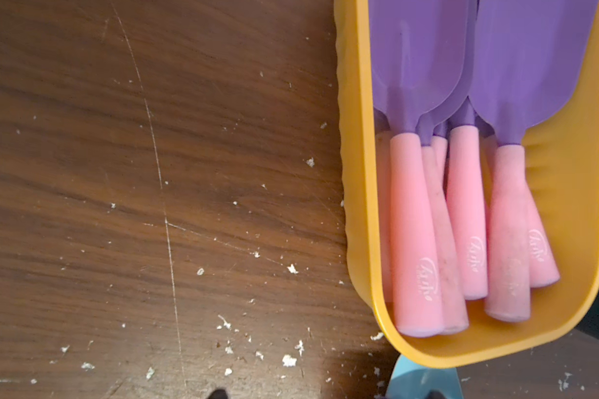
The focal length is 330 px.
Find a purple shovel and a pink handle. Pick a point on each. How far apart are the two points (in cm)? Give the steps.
Purple shovel: pixel (538, 5), depth ≈ 20.8 cm
Pink handle: pixel (418, 296), depth ≈ 17.9 cm
Gap in the image plane ≈ 18.5 cm
Depth gap = 20.8 − 17.9 = 2.9 cm
Straight-line distance = √(gap in the image plane² + depth gap²) = √(18.5² + 2.9²) = 18.7 cm
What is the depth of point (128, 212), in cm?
18.7
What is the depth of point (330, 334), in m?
0.228
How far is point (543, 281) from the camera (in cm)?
21.3
